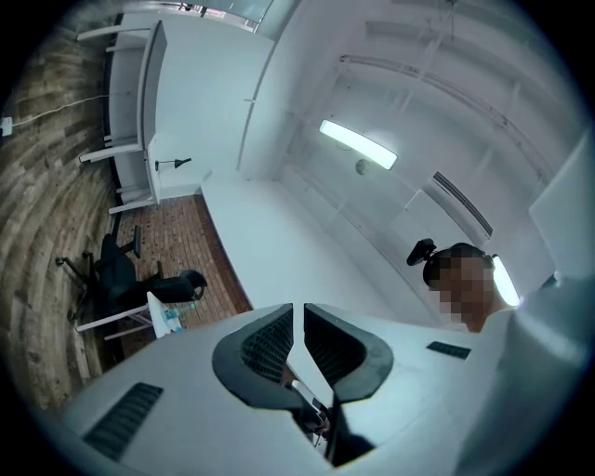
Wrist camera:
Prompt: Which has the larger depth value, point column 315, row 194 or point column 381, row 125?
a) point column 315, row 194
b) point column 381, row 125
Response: a

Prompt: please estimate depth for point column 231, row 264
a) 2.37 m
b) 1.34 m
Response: b

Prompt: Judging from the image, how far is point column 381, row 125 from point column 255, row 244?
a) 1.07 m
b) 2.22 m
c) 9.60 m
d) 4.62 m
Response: b

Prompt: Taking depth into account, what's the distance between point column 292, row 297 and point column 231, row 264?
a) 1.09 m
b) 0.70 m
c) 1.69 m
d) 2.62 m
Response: b

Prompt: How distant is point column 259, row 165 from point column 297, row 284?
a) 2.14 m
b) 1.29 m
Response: a

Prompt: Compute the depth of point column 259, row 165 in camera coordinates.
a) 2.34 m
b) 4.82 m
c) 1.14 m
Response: a

